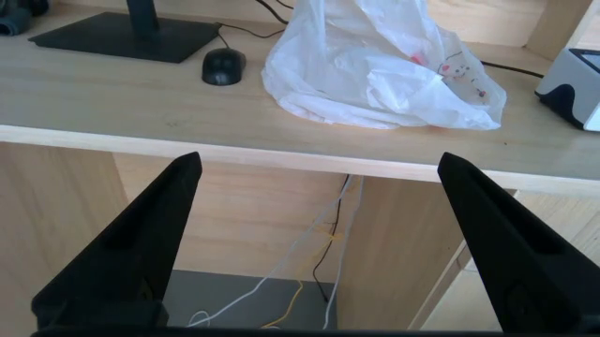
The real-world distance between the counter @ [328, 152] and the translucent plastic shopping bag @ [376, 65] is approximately 3 inches.
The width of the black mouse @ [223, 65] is 2 inches.
